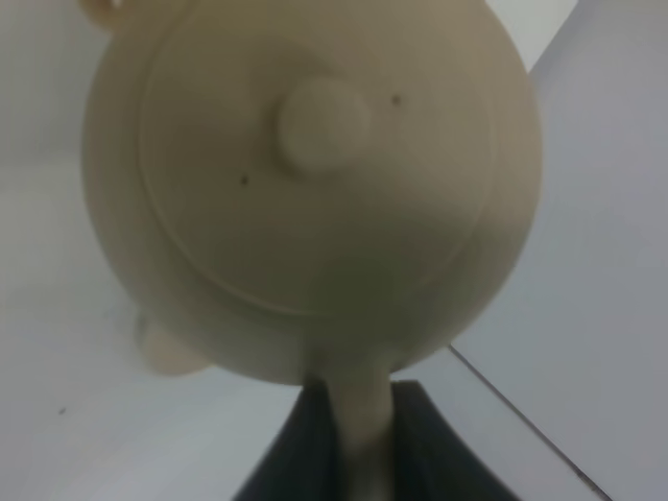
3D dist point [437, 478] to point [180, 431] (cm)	33
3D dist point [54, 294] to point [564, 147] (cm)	40
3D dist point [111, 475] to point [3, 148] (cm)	25
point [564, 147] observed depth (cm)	50
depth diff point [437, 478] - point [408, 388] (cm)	-3
